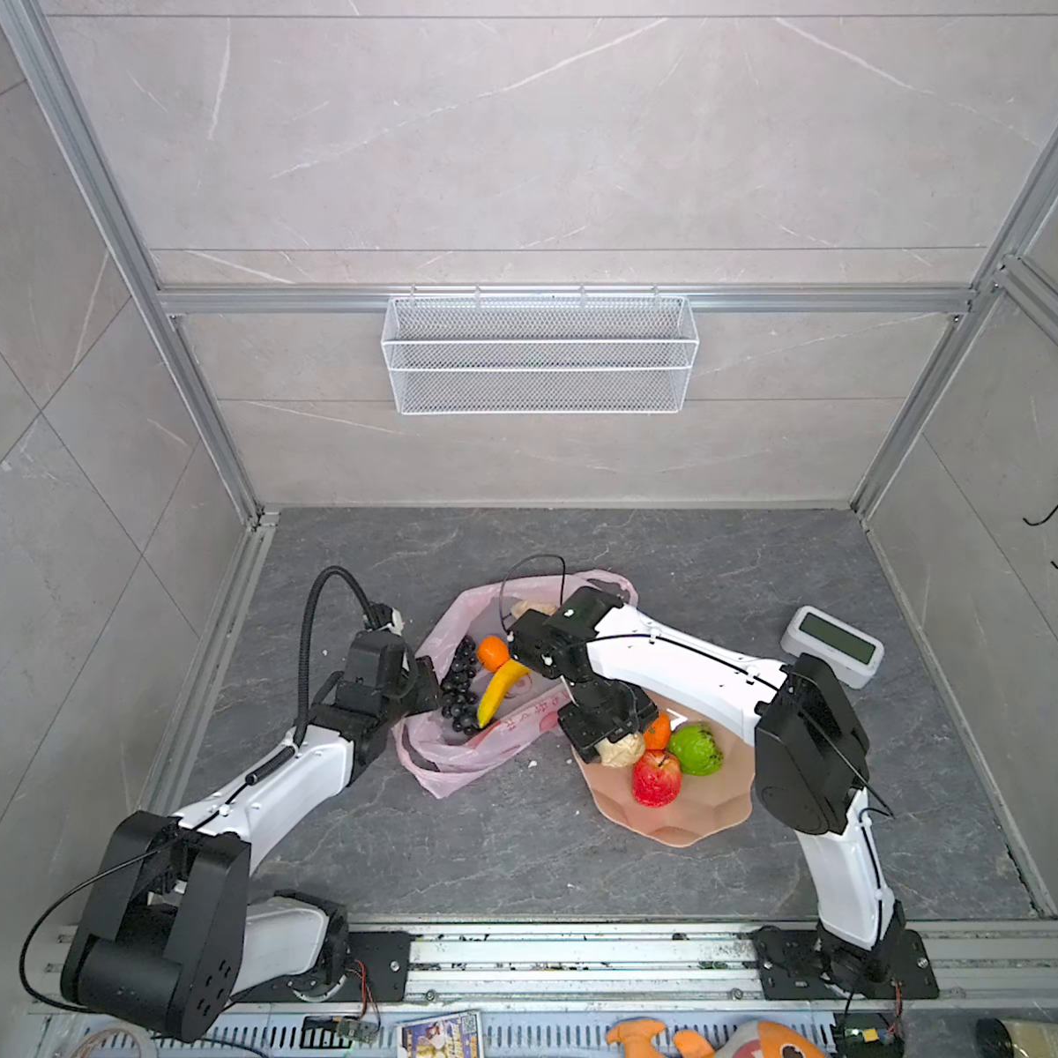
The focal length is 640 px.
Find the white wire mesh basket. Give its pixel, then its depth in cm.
(440, 361), 90.1 cm
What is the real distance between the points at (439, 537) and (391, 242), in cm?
49.8
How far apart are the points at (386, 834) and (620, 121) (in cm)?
94.2
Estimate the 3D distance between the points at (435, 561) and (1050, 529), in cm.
91.0
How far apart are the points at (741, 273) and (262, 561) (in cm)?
92.4
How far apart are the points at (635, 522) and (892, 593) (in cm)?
48.2
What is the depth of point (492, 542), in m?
1.192
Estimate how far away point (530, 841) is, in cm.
84.4
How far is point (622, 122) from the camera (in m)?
0.773
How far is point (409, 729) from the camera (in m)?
0.839
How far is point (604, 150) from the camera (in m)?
0.799
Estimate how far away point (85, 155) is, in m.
0.780
